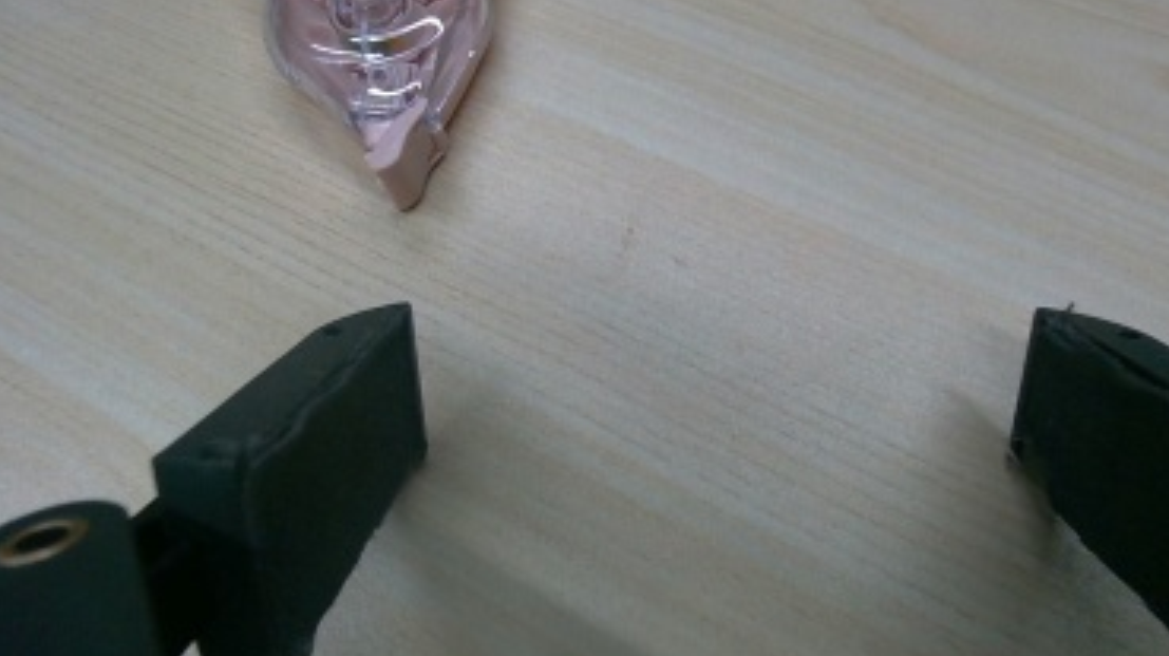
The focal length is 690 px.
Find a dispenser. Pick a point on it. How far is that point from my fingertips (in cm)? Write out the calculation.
Where the fingertips would meet: at (712, 331), depth ≈ 11.2 cm
Dispenser: at (381, 20), depth ≈ 12.7 cm
Forward = object depth − fingertip depth = 12.7 − 11.2 = 1.5 cm
Right of the fingertips ≈ -6.0 cm
Down from the fingertips ≈ -5.7 cm
Distance = √(forward² + right² + down²) = √(1.5² + (-6.0)² + (-5.7)²) = 8.4 cm
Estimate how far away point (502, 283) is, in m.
0.112
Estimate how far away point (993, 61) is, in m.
0.136
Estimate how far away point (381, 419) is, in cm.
7.5
